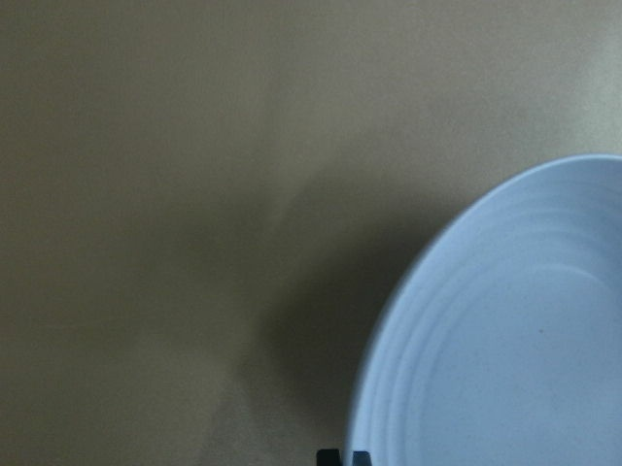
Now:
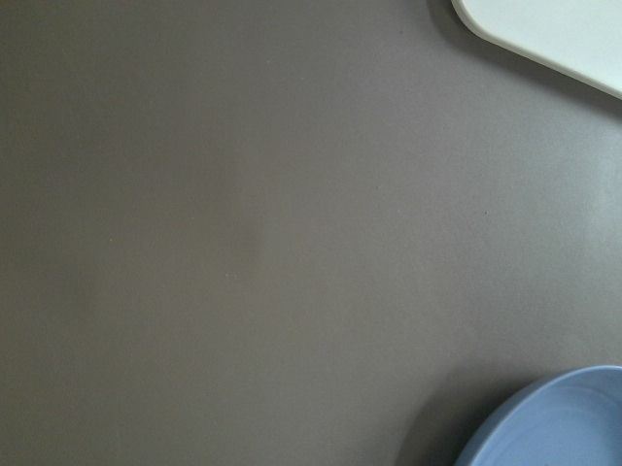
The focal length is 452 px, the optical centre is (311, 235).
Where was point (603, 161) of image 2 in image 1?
out of view
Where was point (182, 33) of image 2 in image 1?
out of view
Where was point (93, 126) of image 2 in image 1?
out of view
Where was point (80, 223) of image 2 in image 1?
out of view
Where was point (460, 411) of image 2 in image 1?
[398, 220]
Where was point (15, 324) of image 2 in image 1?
out of view
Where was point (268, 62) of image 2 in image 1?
out of view
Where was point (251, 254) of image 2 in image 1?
out of view
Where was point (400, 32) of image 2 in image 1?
out of view
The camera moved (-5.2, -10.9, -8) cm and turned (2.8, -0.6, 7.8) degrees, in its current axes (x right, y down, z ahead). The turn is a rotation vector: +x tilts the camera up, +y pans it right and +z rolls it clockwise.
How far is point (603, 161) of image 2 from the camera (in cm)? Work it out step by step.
Match in image 1: out of view, so can't triangulate
Estimated depth ≈ 30.9 cm
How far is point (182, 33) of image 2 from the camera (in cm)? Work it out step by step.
Match in image 1: out of view, so can't triangulate
Estimated depth ≈ 21.5 cm
